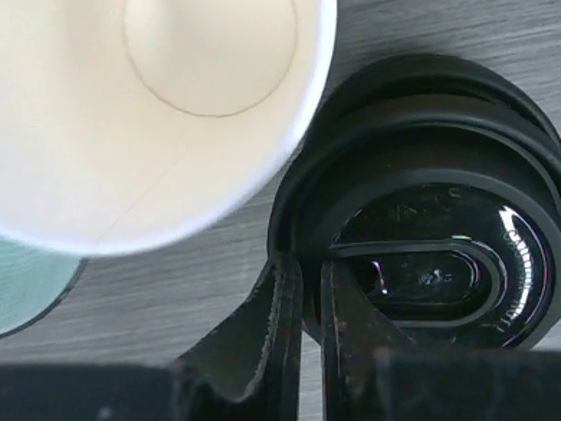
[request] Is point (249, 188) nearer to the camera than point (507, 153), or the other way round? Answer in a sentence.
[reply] Looking at point (507, 153) and point (249, 188), what sits nearer the lens is point (249, 188).
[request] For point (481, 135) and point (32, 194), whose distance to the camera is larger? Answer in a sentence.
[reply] Seen from the camera, of point (481, 135) and point (32, 194) the further one is point (481, 135).
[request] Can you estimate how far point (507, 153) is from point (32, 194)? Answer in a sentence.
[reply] Taking depth into account, point (32, 194) and point (507, 153) are 4.2 inches apart.
